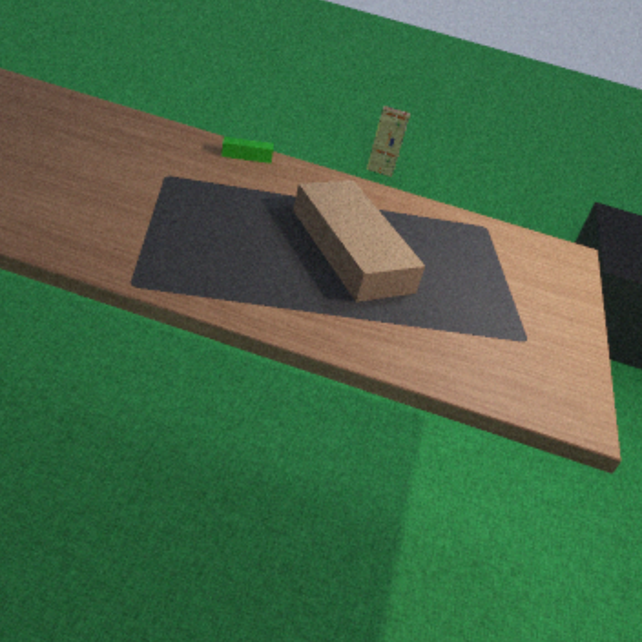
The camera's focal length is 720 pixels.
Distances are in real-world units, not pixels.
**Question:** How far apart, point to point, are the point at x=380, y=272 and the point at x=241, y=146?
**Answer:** 444 mm

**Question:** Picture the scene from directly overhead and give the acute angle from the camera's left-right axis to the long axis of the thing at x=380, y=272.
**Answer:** 66°

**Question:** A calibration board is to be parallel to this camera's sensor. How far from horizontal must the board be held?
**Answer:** 50°

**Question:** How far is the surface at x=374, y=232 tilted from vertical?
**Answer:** 90°

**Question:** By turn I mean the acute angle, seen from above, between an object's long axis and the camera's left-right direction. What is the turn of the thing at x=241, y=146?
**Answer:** 4°

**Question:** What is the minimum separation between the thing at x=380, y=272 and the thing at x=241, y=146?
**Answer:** 162 mm

